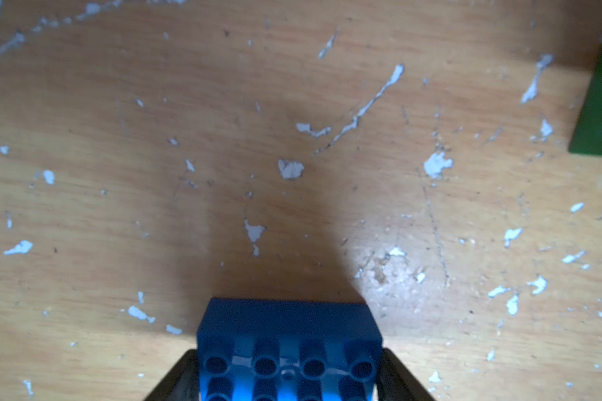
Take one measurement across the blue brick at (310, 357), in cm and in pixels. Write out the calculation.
Real size ≈ 6.2 cm
Edges: (198, 355), (380, 359)
Size in pixels = √((380 − 198)² + (359 − 355)²) = 182 px
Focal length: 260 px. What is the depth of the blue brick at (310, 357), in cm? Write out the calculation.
Depth = focal length × real size / size in pixels = 260 × 6.2 / 182 = 8.9 cm
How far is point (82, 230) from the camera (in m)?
0.095
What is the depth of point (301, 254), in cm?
9.8
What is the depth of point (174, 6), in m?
0.073
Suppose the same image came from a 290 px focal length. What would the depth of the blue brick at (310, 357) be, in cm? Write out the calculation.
Depth = focal length × real size / size in pixels = 290 × 6.2 / 182 = 9.9 cm
